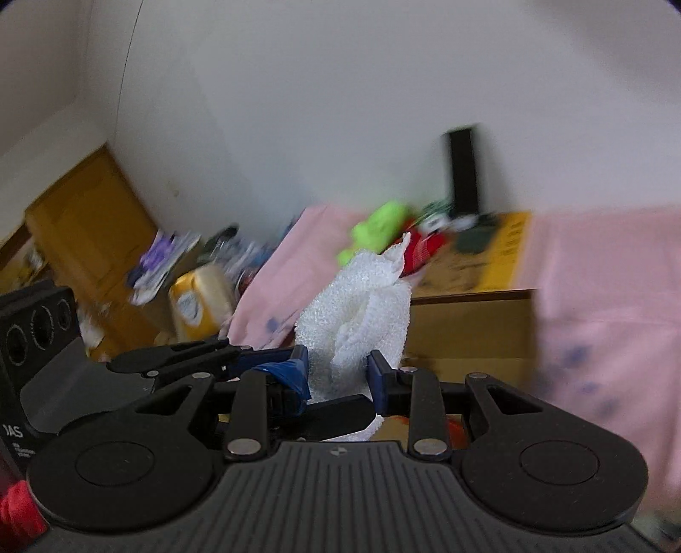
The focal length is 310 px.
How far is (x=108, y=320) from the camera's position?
1.93m

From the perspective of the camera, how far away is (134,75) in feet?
3.37

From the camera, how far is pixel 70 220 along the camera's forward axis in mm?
1687

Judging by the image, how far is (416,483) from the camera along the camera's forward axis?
4.6 centimetres

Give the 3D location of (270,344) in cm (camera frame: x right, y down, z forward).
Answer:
(-15.1, 14.7, 67.1)

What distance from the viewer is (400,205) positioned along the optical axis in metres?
0.74

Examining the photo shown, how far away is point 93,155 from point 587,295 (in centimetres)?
278.9

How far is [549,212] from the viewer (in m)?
0.52

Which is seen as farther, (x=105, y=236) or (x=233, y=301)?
(x=105, y=236)

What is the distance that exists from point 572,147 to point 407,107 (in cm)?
33.4

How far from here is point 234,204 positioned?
4.103 feet

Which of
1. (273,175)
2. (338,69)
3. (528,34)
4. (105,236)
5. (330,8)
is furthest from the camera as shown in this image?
(105,236)

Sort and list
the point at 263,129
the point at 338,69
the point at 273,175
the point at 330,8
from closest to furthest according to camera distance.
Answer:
the point at 330,8 → the point at 338,69 → the point at 263,129 → the point at 273,175

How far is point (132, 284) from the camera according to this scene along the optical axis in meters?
1.19

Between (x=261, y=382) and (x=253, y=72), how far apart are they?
0.89 metres

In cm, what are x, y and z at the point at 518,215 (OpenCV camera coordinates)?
(36.1, -12.5, 56.7)

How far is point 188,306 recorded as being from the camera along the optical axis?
0.88 metres

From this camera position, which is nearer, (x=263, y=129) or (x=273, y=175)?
(x=263, y=129)

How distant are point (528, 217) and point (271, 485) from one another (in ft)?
2.13

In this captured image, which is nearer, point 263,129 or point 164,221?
point 263,129

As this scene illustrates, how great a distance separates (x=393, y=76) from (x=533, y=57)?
281 mm

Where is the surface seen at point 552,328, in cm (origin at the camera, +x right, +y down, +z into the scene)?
(27.5, 6.7, 34.4)
